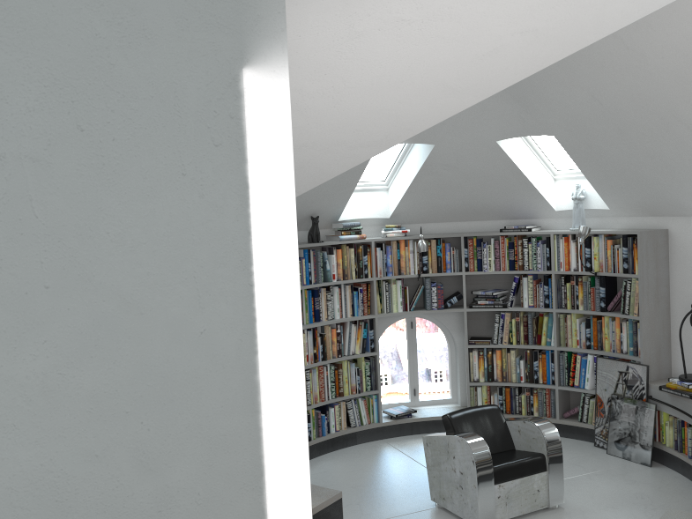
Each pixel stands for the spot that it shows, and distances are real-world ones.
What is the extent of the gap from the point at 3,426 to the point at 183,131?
41.2 inches

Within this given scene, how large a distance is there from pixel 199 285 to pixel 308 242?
16.6 feet

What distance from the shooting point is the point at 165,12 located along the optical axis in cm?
247

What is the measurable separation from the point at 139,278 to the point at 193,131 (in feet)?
1.63

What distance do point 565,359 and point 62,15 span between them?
251 inches

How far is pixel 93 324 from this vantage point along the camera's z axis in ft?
8.02

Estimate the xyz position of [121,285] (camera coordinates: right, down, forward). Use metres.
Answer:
(-0.70, 0.08, 2.47)

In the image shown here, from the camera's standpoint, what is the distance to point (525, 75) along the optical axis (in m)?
3.76

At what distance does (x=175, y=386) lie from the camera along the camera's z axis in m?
2.55

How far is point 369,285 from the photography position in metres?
7.94

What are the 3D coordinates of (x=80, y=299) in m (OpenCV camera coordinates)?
(-0.81, 0.12, 2.43)

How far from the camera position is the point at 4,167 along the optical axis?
7.64ft

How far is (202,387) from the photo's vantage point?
8.47ft

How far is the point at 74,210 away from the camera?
2406mm

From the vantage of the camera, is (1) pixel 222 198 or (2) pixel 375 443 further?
(2) pixel 375 443

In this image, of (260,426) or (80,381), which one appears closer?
(80,381)

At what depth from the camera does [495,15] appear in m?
3.22

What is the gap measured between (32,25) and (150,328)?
0.98 meters

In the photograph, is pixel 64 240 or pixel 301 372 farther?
pixel 301 372

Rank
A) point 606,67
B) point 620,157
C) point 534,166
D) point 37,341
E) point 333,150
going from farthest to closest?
point 534,166
point 620,157
point 606,67
point 333,150
point 37,341

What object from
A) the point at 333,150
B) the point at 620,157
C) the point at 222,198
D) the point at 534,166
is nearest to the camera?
the point at 222,198

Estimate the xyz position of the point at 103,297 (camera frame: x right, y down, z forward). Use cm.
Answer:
(-75, 12, 245)

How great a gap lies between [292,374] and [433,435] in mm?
3688
